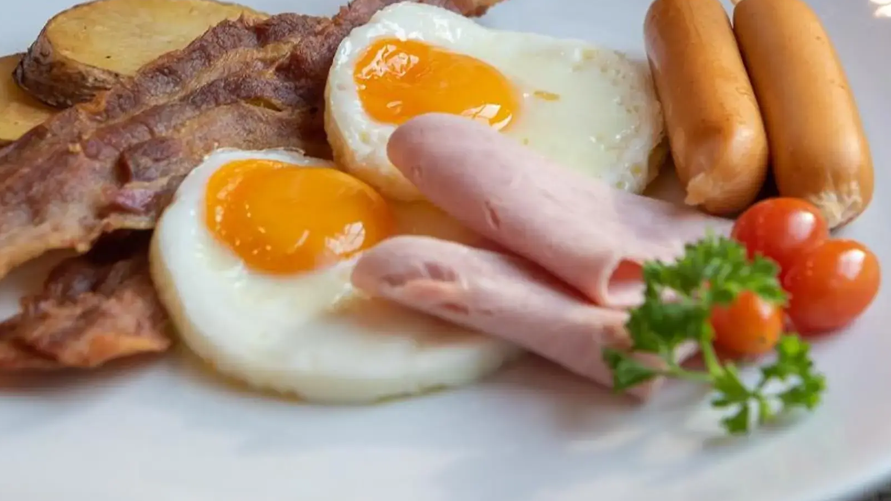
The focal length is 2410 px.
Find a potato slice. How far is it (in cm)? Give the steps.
Location: (113, 41)
Edge pixels: (17, 77), (255, 11)
Apparent size = sqrt((255 - 17)^2 + (77 - 11)^2) = 247 px
Actual size: about 5.9 cm
Distance from the camera = focal length * actual size / apparent size = 2410 * 5.9 / 247 = 57.6 cm
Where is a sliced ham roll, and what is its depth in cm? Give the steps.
Location: (545, 206)
Edge pixels: (389, 143), (674, 259)
Apparent size = sqrt((674 - 389)^2 + (259 - 143)^2) = 308 px
Actual size: about 6.4 cm
Distance from the camera = focal length * actual size / apparent size = 2410 * 6.4 / 308 = 50.1 cm
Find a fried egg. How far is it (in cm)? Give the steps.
Location: (298, 284)
Edge pixels: (169, 208), (473, 380)
Apparent size = sqrt((473 - 169)^2 + (380 - 208)^2) = 349 px
Actual size: about 7.3 cm
Distance from the camera = focal length * actual size / apparent size = 2410 * 7.3 / 349 = 50.4 cm
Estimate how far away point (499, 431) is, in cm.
47.8
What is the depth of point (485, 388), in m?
0.488
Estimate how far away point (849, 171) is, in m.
0.519
